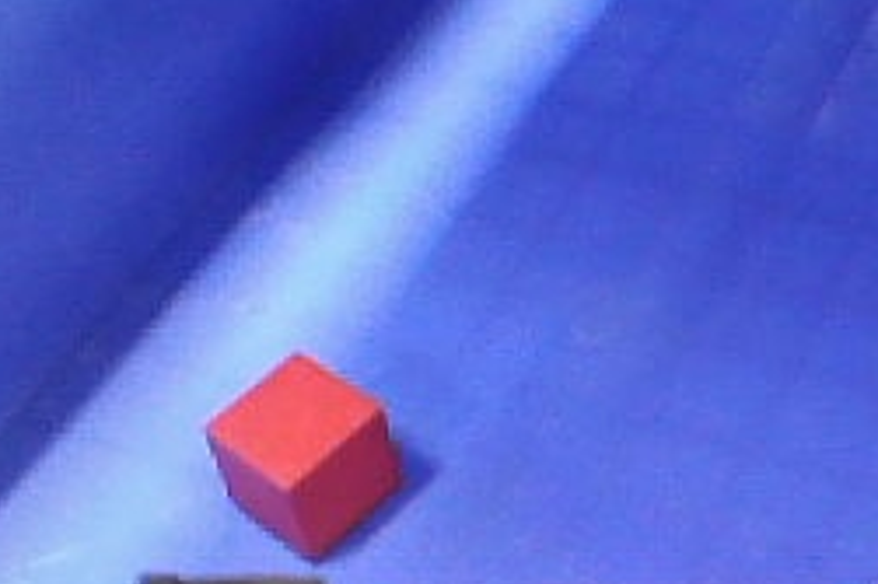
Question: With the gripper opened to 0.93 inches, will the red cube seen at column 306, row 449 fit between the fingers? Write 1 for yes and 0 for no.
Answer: 0

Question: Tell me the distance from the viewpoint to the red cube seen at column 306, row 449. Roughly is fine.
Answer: I'd estimate 46 centimeters.

